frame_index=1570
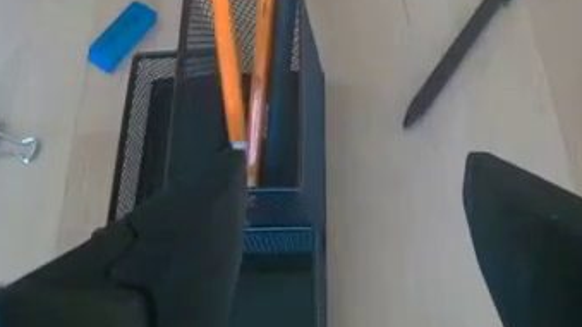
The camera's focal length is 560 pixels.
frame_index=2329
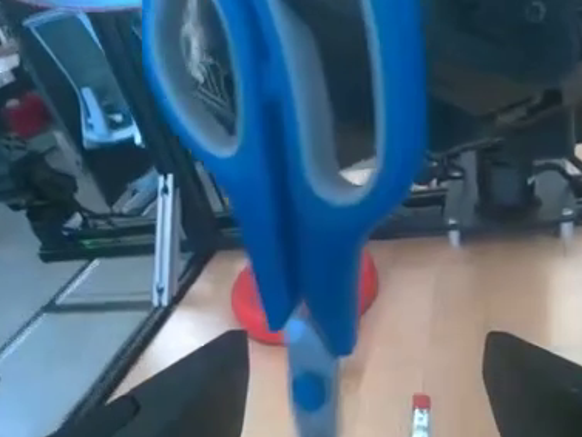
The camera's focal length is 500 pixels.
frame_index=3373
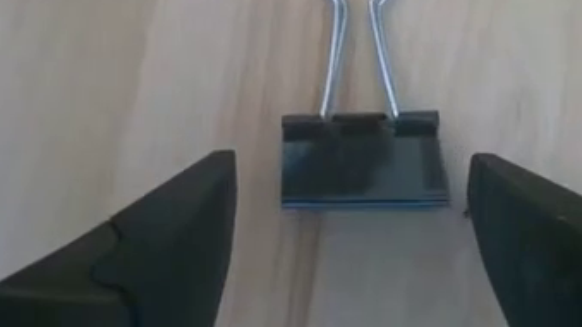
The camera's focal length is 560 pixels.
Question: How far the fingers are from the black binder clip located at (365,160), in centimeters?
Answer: 0.6 cm

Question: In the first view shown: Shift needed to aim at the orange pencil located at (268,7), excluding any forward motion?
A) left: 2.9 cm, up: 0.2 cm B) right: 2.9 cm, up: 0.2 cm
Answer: A) left: 2.9 cm, up: 0.2 cm

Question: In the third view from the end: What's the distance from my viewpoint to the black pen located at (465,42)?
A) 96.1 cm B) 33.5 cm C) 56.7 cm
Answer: B) 33.5 cm

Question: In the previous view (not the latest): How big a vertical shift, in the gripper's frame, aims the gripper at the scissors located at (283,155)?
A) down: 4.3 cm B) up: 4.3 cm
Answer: B) up: 4.3 cm

